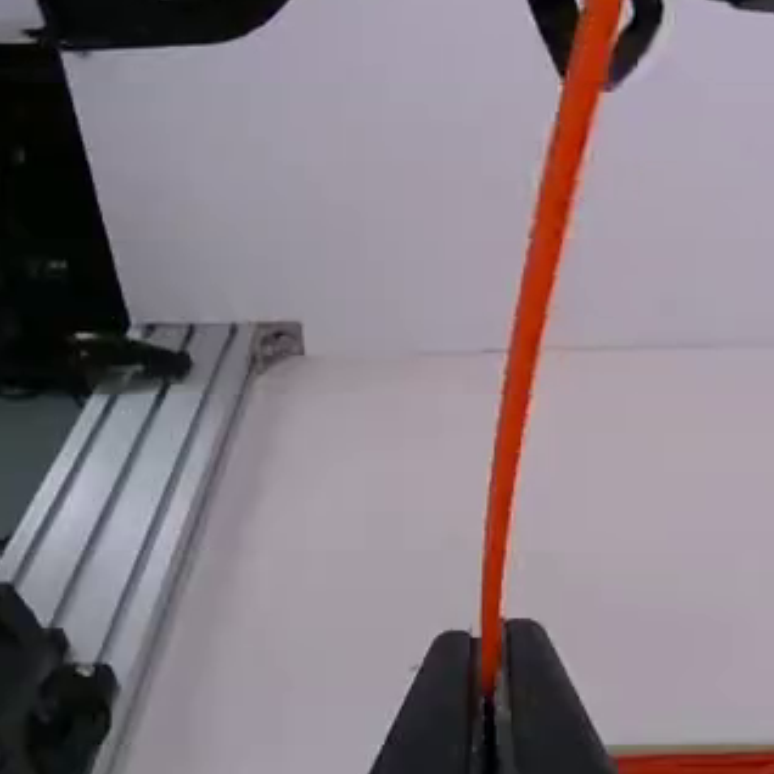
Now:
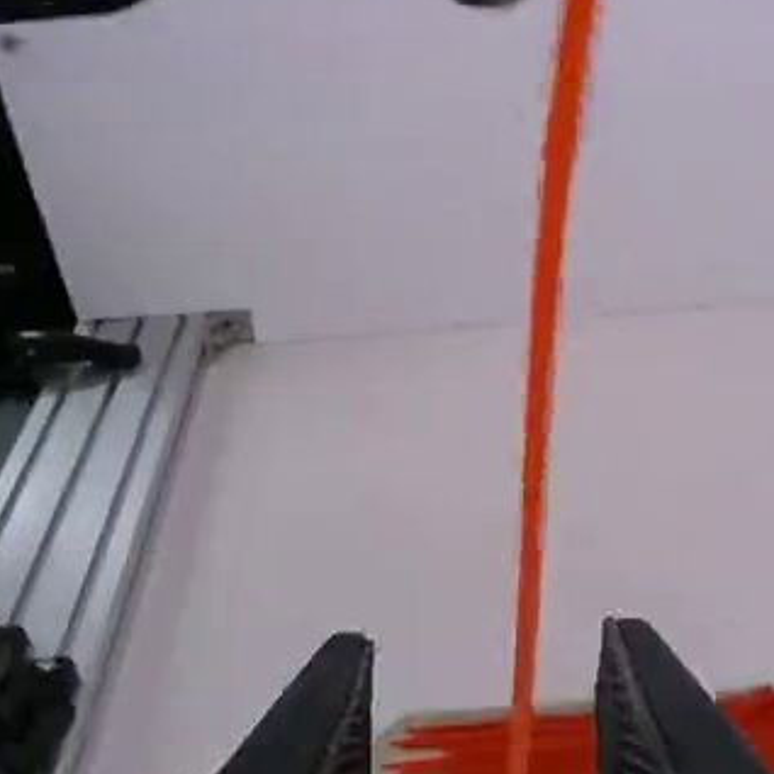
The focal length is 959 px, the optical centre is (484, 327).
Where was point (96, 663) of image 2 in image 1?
[134, 669]
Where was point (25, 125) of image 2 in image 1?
[93, 129]
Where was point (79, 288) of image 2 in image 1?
[131, 291]
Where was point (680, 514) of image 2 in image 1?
[726, 557]
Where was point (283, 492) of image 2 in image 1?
[326, 509]
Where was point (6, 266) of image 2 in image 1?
[58, 262]
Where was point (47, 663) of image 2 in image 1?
[87, 668]
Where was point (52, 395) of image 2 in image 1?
[102, 397]
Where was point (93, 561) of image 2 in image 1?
[136, 567]
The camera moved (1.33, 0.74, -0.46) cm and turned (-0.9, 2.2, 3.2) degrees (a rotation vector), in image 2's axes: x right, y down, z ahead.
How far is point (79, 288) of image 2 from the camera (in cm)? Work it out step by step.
Same point in image 1: (131, 291)
Lens distortion: small
Corrected for the turn = (131, 291) rotated by (0.9, -2.2, -3.2) degrees = (86, 296)
Parallax in y = 296 - 288 = 8 px, too small to triangulate
Depth by eye ~ 85.6 cm
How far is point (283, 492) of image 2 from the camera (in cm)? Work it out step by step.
Same point in image 1: (326, 509)
Lens distortion: small
Corrected for the turn = (326, 509) rotated by (0.9, -2.2, -3.2) degrees = (299, 504)
Parallax in x = 299 - 283 = 16 px
Pixels from centre = 299 - 484 = -185 px
Depth = (focal length * move right - pixels from centre * move ahead) / parallax = (959 * 1.33 - (-185) * (-0.46)) / 16 = (1275.47 - 85.1) / 16 = 1190.37 / 16 = 74.4 cm
